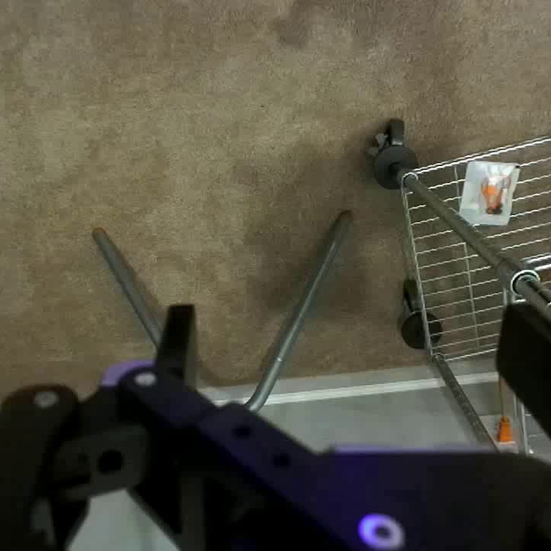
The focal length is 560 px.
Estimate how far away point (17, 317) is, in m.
1.37
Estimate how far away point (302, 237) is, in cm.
129.3
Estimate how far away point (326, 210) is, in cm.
127.1
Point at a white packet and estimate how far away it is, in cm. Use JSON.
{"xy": [488, 193], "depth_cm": 102.1}
